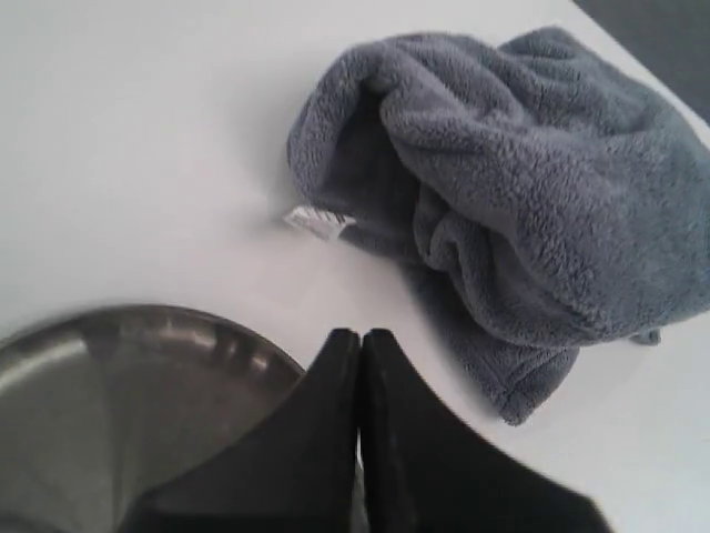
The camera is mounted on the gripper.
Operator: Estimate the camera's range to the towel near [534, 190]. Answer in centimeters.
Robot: The distance between the lens and the towel near [534, 190] is 24.1 cm.
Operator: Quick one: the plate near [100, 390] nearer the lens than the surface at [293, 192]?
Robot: yes
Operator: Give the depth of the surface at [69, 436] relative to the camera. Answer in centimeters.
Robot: In camera coordinates, the surface at [69, 436] has a depth of 29.9 cm.
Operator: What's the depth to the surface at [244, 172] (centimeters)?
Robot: The surface at [244, 172] has a depth from the camera of 37.5 cm.
